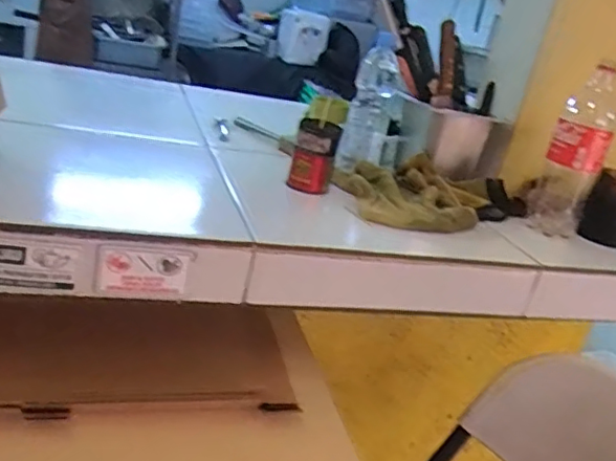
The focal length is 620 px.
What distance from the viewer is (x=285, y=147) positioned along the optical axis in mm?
1075

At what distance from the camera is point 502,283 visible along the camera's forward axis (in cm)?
82.8

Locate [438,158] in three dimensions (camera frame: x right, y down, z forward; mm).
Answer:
(214, -118, 1018)

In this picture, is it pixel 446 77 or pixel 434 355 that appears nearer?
pixel 446 77

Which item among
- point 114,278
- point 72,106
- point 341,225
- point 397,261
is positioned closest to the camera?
point 114,278

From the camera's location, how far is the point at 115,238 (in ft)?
2.153

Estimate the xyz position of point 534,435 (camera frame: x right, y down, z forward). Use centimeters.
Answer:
(31.6, 28.5, 86.5)

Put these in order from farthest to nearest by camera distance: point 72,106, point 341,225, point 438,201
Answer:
point 72,106
point 341,225
point 438,201

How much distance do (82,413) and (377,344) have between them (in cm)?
60.5

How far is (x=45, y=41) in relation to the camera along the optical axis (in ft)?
8.045

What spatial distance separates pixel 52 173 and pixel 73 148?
9.6cm

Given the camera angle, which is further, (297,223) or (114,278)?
(297,223)

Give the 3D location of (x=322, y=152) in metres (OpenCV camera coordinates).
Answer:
(0.020, -0.111, 0.886)

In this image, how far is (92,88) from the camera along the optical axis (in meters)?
1.425

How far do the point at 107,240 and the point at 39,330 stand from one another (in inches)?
11.84

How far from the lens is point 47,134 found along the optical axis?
1.145 metres

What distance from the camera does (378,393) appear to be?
1214mm

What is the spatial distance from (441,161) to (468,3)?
1881 millimetres

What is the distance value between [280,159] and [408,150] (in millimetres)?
226

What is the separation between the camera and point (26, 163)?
1201mm

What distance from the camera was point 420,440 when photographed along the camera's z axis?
1.258m

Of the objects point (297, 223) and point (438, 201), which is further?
point (297, 223)

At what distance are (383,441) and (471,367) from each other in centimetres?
23.6
